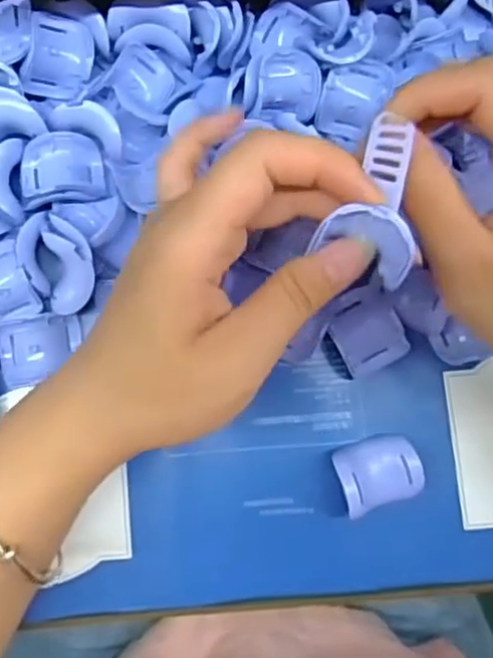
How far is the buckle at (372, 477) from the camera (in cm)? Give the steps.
Opposite edges: (340, 486), (421, 460)
Actual span ≈ 3.8 cm
Apparent span = √((421 − 340)² + (486 − 460)²) = 85 px
Focal length ≈ 700 px
Distance from the camera = focal length × actual span ÷ apparent span = 700 × 3.8 ÷ 85 = 31.3 cm
